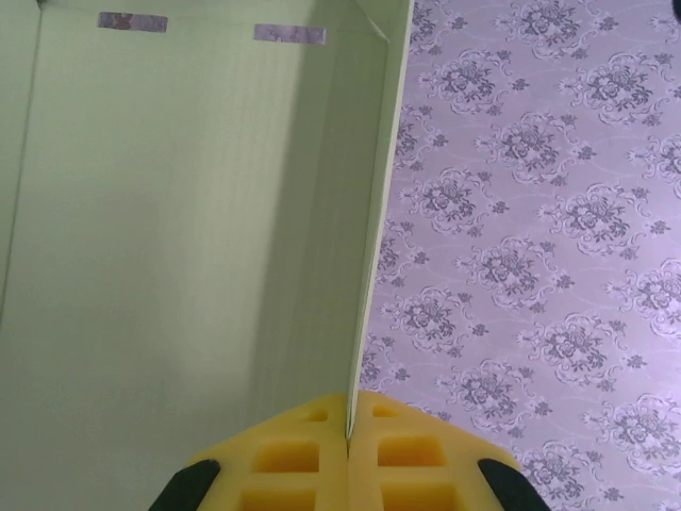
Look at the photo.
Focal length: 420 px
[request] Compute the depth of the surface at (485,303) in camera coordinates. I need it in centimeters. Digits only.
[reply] 39
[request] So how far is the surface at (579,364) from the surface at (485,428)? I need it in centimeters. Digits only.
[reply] 10
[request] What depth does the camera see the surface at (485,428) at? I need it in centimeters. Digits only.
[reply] 39
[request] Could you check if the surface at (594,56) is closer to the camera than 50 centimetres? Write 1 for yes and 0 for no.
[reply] 1
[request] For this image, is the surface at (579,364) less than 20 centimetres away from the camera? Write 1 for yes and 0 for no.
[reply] 0
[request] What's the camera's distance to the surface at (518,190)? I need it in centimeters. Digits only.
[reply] 38
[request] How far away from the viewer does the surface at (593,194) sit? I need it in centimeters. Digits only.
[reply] 37
